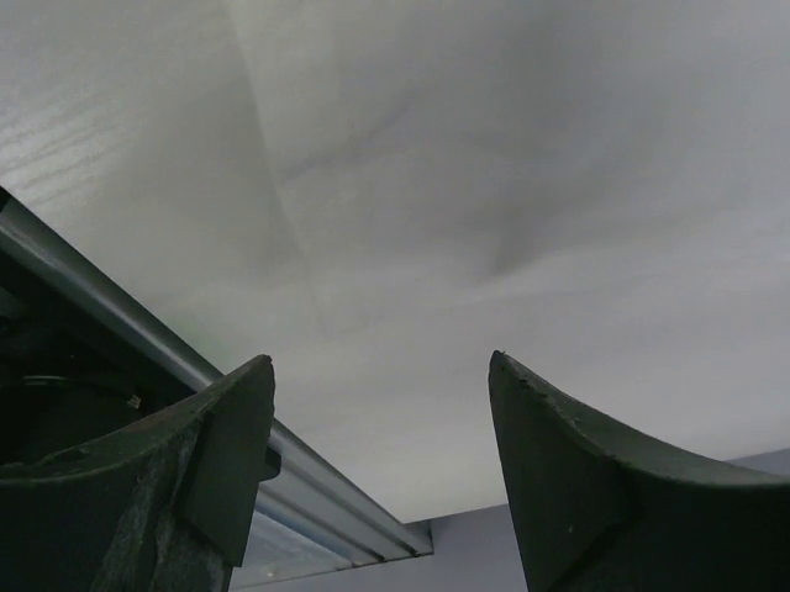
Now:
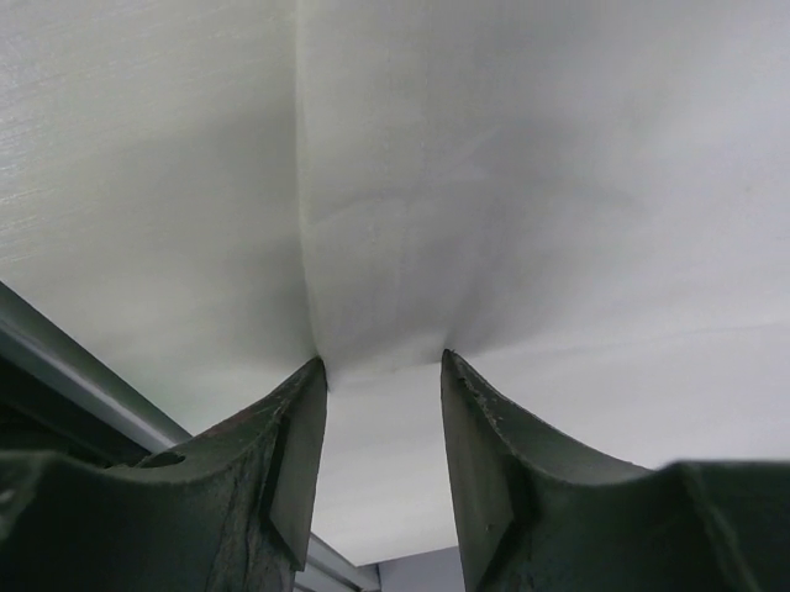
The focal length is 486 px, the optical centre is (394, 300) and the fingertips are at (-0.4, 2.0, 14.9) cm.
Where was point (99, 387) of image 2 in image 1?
[141, 326]
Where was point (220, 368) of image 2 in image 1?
[239, 308]
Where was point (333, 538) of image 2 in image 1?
[374, 489]
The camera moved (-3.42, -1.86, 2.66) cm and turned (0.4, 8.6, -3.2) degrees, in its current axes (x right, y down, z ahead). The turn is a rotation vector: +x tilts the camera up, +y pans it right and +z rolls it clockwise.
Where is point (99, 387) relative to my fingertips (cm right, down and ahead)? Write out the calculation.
Match in image 1: (141, 326)
Lens distortion: small
With the camera's turn undone = (141, 326) rotated by (-0.4, -8.6, 3.2) degrees = (38, 314)
Shift in y = 314 - 387 = -73 px
Pixels from centre = 314 - 300 = 14 px
Depth = (focal length * move down - pixels from centre * move ahead) / shift = (486 * (-1.86) - 14 * 2.66) / (-73) = (-903.96 - 37.24) / (-73) = -941.2 / (-73) = 12.9 cm
Right of the camera ~ -8.0 cm
Down from the camera ~ 2.4 cm
Offset = (right, down, depth) - fingertips = (-8.0, 2.4, 12.9) - (-0.4, 2.0, 14.9) = (-7.6, 0.4, -2.0) cm
Between the fingers? no
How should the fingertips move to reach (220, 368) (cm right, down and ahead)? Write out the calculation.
Match in image 1: (239, 308)
Lens distortion: small
With the camera's turn undone = (239, 308) rotated by (-0.4, -8.6, 3.2) degrees = (154, 301)
Shift in y = 301 - 368 = -67 px
Pixels from centre = 301 - 300 = 1 px
Depth = (focal length * move down - pixels from centre * move ahead) / shift = (486 * (-1.86) - 1 * 2.66) / (-67) = (-903.96 - 2.66) / (-67) = -906.62 / (-67) = 13.5 cm
Right of the camera = (x - centre x) * depth / focal length = (220 - 394) * 13.5 / 486 = -4.8 cm
Down from the camera = (y - centre y) * depth / focal length = (368 - 300) * 13.5 / 486 = 1.9 cm
Offset = (right, down, depth) - fingertips = (-4.8, 1.9, 13.5) - (-0.4, 2.0, 14.9) = (-4.4, -0.1, -1.4) cm
Between the fingers? maybe
